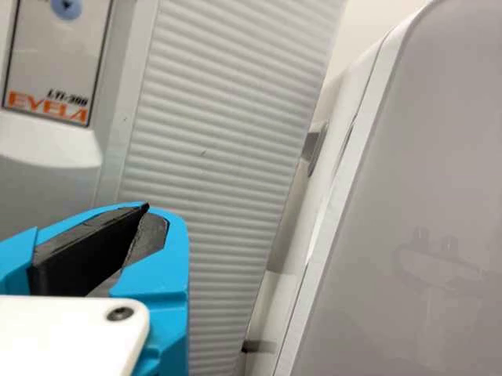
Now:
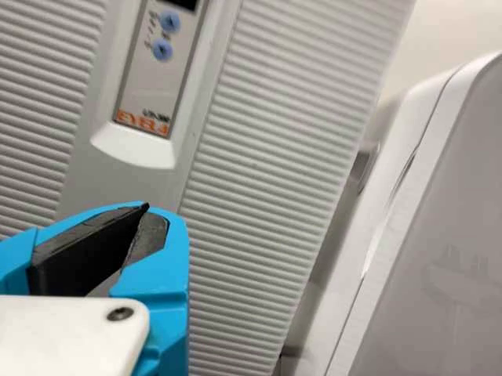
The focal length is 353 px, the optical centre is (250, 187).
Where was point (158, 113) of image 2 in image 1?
[70, 94]
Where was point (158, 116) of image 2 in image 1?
[70, 97]
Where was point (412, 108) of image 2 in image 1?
[353, 78]
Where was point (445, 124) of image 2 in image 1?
[379, 88]
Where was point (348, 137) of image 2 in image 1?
[290, 114]
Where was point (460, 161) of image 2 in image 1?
[396, 127]
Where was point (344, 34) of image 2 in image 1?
out of view
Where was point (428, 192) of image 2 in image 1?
[364, 164]
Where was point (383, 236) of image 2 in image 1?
[325, 218]
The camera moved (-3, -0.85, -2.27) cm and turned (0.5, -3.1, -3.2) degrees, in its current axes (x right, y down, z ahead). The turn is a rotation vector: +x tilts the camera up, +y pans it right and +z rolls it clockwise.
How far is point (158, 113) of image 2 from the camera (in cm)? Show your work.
Match in image 1: (70, 94)
Lens distortion: small
With the camera's turn undone = (70, 94) rotated by (-0.5, 3.1, 3.2) degrees = (99, 90)
Shift in x = 99 - 158 = -59 px
Pixels from centre = 99 - 250 = -151 px
Depth = (focal length * move right - pixels from centre * move ahead) / shift = (353 * (-3) - (-151) * (-2.27)) / (-59) = (-1059 - 342.77) / (-59) = -1401.77 / (-59) = 23.8 cm
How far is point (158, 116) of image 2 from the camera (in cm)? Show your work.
Match in image 1: (70, 97)
Lens distortion: small
With the camera's turn undone = (70, 97) rotated by (-0.5, 3.1, 3.2) degrees = (99, 93)
Shift in x = 99 - 158 = -59 px
Pixels from centre = 99 - 250 = -151 px
Depth = (focal length * move right - pixels from centre * move ahead) / shift = (353 * (-3) - (-151) * (-2.27)) / (-59) = (-1059 - 342.77) / (-59) = -1401.77 / (-59) = 23.8 cm
